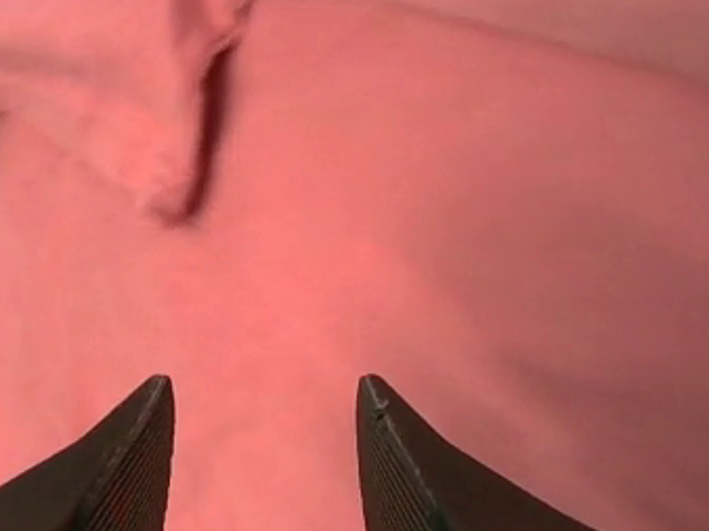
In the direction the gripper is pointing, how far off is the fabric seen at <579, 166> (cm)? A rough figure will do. 4 centimetres
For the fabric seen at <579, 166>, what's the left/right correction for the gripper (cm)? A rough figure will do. right by 6 centimetres
